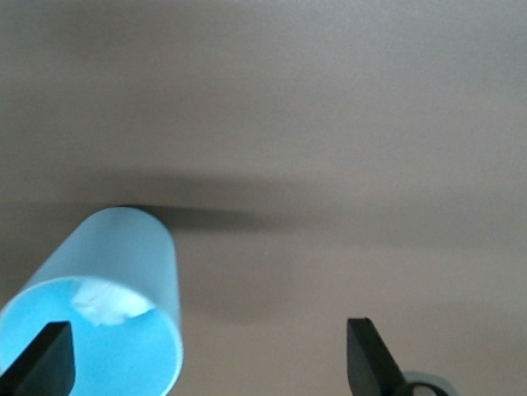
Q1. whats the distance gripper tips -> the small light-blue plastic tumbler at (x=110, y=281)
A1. 1.8 inches

